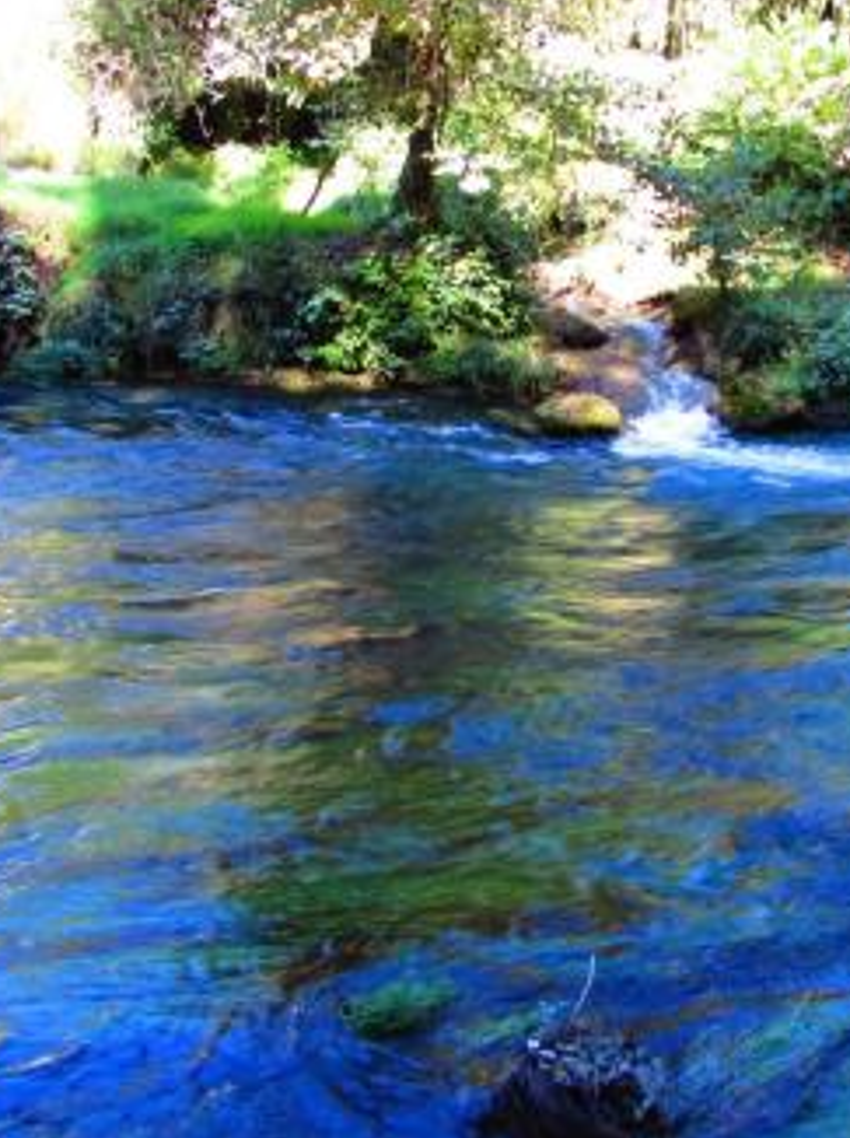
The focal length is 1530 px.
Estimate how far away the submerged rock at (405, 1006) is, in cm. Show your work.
Endpoints: (345, 1022), (454, 993)
Physical size ≈ 31.3 cm
Size in pixels = √((454 - 345)² + (1022 - 993)²) = 113 px
Distance from the camera = focal length × physical size / size in pixels = 1530 × 31.3 / 113 = 423.8 cm
